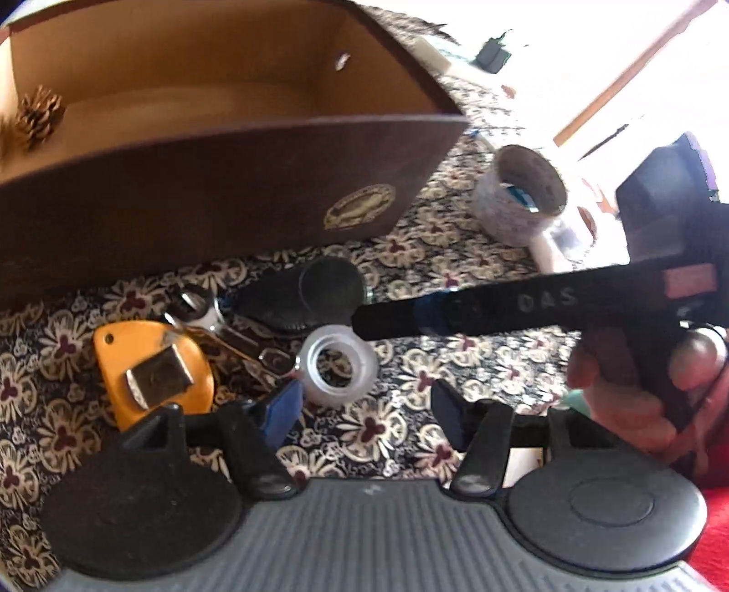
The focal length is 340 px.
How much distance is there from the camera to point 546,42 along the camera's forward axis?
758 millimetres

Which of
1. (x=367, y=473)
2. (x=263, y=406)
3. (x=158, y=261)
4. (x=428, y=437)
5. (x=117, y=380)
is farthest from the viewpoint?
(x=428, y=437)

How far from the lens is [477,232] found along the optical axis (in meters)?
0.309

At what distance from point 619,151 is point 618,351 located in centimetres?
218.8

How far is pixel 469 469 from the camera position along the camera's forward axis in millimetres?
64

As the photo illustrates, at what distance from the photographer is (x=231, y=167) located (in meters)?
0.110

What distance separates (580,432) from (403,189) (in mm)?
159

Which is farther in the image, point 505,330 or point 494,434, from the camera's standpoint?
point 505,330

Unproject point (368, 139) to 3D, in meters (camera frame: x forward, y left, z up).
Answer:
(0.130, 0.003, 0.068)

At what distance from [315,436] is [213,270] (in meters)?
0.113

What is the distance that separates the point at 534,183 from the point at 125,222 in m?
0.350

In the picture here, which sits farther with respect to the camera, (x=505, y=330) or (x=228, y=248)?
(x=228, y=248)

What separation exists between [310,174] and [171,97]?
8.35 inches

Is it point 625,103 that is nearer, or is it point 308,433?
point 308,433

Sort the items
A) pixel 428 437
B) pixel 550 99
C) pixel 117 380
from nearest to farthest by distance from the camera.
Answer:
pixel 117 380
pixel 428 437
pixel 550 99

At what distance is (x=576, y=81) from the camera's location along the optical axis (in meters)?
0.946

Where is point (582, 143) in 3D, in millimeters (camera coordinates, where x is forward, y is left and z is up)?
(1326, -1032, 797)

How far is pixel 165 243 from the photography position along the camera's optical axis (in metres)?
0.140

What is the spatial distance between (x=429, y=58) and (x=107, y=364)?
58.3 cm

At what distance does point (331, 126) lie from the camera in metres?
0.112

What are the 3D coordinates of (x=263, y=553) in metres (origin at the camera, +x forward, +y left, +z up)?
(0.041, 0.018, -0.040)

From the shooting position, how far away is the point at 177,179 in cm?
10.1

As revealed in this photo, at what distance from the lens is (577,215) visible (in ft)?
1.064
